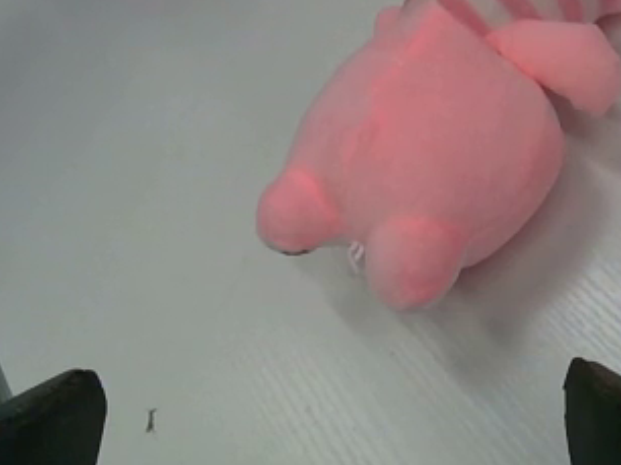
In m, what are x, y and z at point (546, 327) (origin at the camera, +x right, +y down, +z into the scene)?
(0.098, 0.039, 0.325)

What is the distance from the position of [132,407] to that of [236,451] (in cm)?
7.3

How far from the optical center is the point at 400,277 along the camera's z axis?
29.7cm

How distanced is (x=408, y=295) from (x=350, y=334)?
0.264 ft

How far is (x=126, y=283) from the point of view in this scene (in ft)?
1.495

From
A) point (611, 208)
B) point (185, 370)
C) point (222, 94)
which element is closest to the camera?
point (611, 208)

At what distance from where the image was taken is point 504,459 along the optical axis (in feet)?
1.029

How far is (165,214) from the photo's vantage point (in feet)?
1.510

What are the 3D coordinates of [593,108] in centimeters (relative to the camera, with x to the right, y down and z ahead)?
(11.1, -4.8, 31.2)

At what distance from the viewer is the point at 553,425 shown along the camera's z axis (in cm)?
30.9

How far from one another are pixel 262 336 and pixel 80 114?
8.82 inches

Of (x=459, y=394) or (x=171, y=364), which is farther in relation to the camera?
(x=171, y=364)

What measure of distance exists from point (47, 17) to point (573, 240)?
0.423 metres

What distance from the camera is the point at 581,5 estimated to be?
0.324 metres

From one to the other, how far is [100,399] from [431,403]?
21.2cm

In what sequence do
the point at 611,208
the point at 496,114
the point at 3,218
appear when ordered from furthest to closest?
the point at 3,218 → the point at 611,208 → the point at 496,114

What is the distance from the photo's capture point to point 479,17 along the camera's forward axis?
32.1cm

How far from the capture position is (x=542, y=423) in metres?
0.311

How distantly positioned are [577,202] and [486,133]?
0.218 feet

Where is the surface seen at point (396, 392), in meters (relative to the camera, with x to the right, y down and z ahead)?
(0.038, 0.071, 0.348)

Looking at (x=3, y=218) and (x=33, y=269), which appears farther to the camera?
(x=3, y=218)

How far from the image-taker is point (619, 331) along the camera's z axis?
0.309 metres

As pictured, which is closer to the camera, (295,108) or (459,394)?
(459,394)
